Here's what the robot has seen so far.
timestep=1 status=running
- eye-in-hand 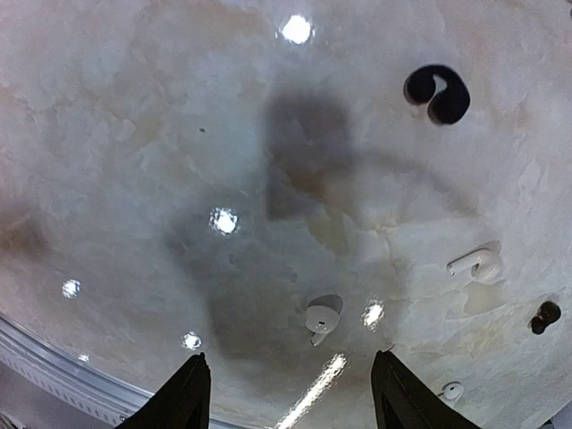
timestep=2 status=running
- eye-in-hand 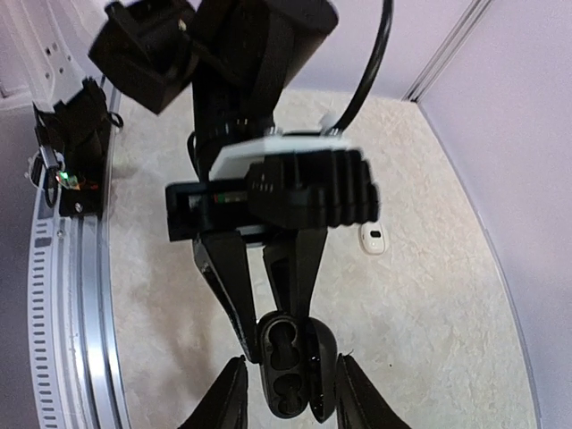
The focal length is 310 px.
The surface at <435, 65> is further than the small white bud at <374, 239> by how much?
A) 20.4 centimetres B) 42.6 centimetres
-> A
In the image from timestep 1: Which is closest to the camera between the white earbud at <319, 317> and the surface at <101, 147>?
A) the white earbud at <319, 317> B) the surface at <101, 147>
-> B
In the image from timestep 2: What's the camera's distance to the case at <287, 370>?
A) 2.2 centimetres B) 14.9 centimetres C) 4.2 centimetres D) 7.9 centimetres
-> B
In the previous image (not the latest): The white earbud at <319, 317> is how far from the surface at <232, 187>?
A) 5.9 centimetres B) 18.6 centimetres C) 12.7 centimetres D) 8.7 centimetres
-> D
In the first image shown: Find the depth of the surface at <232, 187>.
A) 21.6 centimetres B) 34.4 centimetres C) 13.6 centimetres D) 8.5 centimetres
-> C
